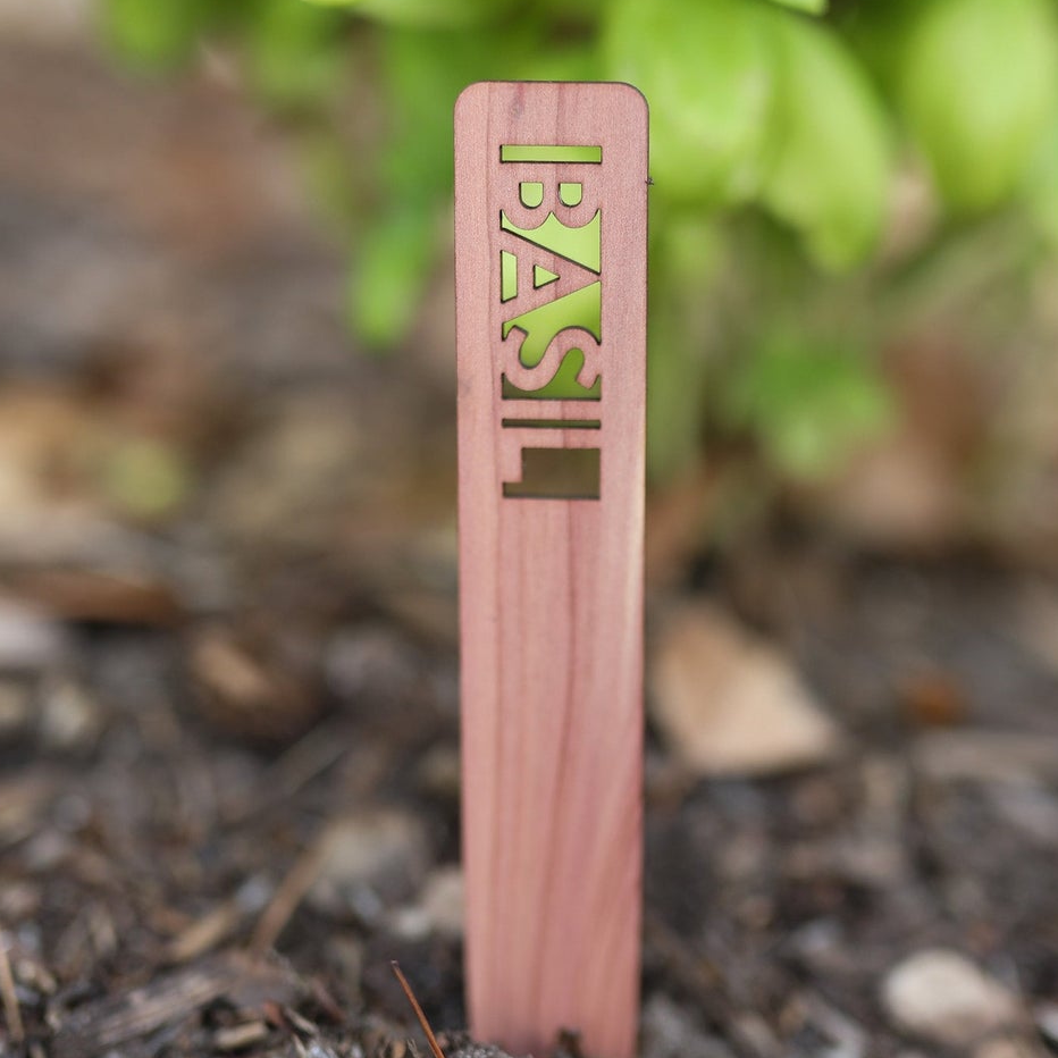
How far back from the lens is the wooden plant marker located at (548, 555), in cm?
25.1 centimeters

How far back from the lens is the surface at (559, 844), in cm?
26.5 centimeters

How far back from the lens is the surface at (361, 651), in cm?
37.4 centimeters

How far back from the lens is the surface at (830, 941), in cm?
32.9 centimeters

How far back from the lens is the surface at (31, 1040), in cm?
28.0 centimeters

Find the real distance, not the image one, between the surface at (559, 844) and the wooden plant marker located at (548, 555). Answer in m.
0.038 meters

